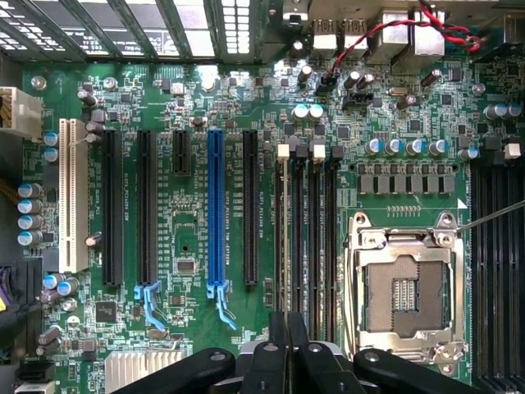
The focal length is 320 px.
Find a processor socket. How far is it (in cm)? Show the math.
Pixel: (404, 272)
Opposite edges: (344, 293), (463, 293)
Size in pixels = 463 − 344 = 119 px
True size ≈ 7.7 cm
Distance = focal length × true size ÷ size in pixels = 320 × 7.7 ÷ 119 = 20.7 cm
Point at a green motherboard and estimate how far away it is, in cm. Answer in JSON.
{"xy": [175, 104], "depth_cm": 19.6}
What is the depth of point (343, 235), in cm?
20.0
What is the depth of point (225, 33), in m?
0.163
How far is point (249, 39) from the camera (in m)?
0.170
